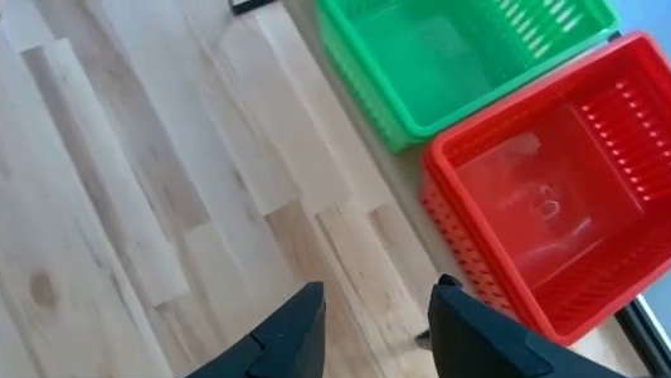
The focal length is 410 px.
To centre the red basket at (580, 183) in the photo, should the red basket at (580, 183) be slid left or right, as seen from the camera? left
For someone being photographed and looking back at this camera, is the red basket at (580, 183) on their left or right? left
